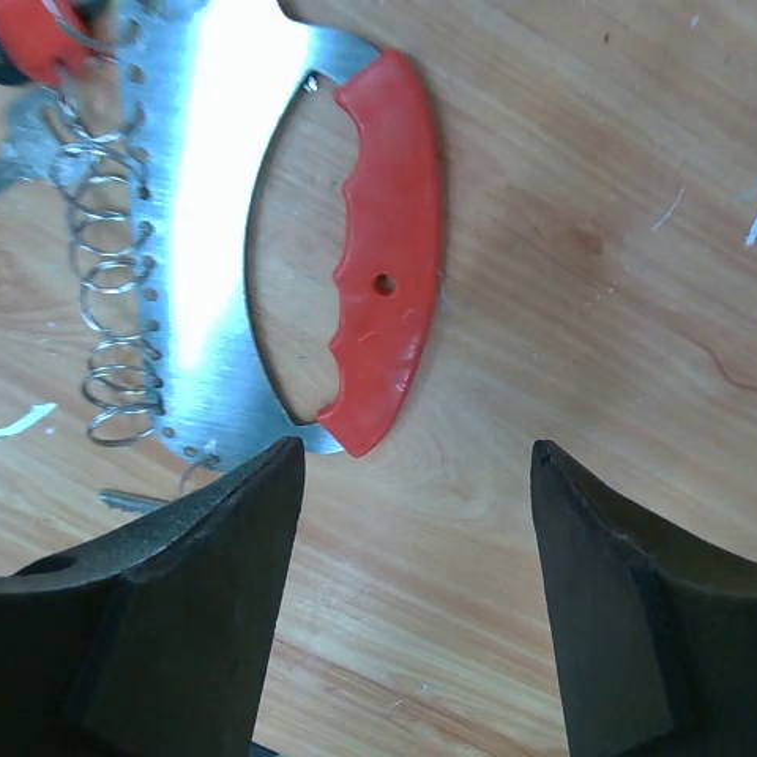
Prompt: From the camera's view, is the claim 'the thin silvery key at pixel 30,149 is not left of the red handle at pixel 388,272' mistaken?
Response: Yes.

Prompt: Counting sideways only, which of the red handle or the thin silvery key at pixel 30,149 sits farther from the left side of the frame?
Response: The red handle.

